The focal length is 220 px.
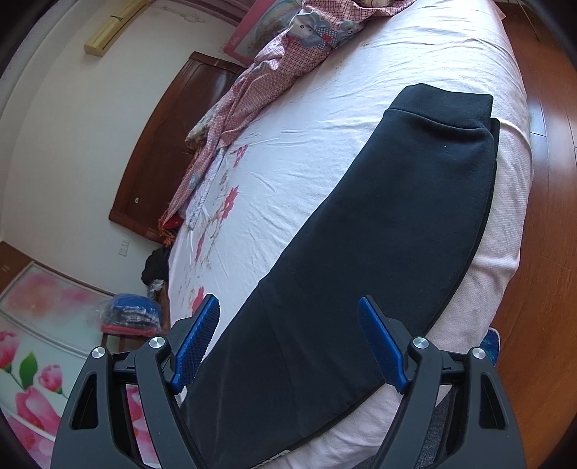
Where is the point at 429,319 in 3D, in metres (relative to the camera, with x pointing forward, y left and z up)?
(0.131, -0.103, -0.057)

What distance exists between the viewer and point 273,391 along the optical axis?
214mm

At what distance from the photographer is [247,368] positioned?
26.1 centimetres

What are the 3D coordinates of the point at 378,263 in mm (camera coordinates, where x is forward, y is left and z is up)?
(176, -75, -19)

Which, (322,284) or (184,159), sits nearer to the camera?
(322,284)

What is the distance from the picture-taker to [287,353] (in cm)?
22.1

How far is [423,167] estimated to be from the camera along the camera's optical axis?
0.523 ft

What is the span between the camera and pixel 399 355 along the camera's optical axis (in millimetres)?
66

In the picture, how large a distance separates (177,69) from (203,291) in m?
2.109

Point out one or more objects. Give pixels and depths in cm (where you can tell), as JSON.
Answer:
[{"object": "pink checked cloth", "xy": [274, 61], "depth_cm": 51.7}, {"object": "wood floor", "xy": [541, 253]}]

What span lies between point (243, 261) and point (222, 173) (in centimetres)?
57.2

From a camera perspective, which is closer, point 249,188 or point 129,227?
point 249,188

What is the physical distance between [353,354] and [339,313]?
40mm

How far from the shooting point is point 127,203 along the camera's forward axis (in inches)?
61.93

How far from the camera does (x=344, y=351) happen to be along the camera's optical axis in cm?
17.2

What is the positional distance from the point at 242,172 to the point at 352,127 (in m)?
0.422

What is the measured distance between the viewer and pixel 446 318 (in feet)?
0.446

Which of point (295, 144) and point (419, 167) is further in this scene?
point (295, 144)
